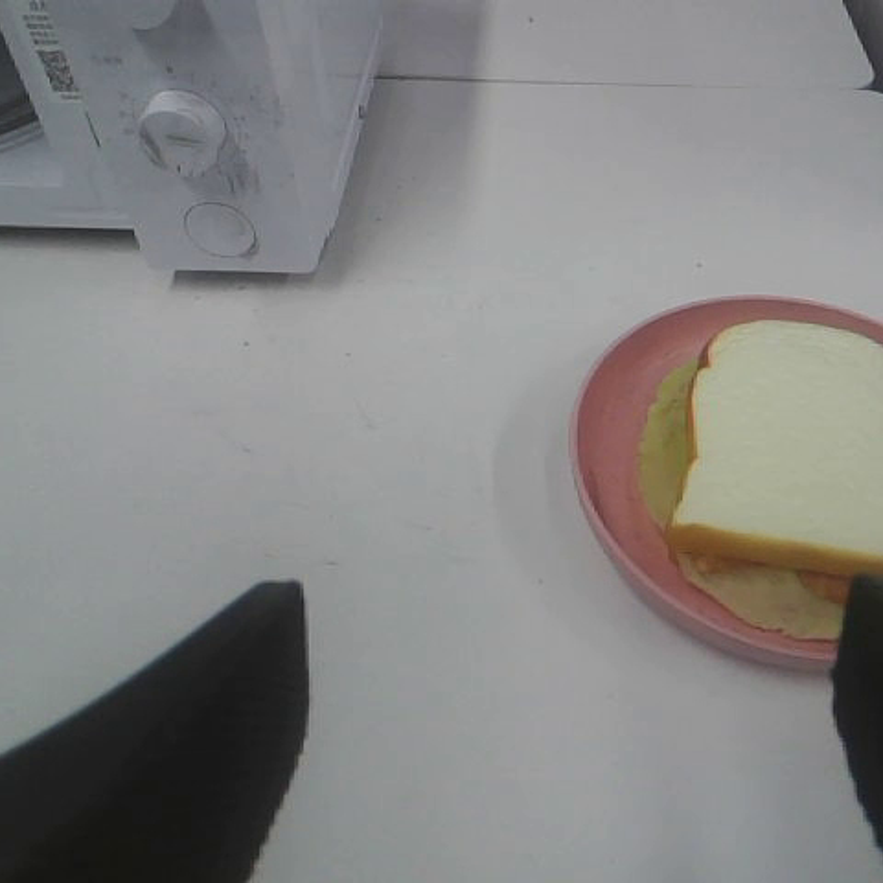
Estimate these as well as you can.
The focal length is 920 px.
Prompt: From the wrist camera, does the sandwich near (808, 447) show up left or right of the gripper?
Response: Should be right.

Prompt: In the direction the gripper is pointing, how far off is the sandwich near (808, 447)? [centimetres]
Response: 26.2 cm from the fingertips.

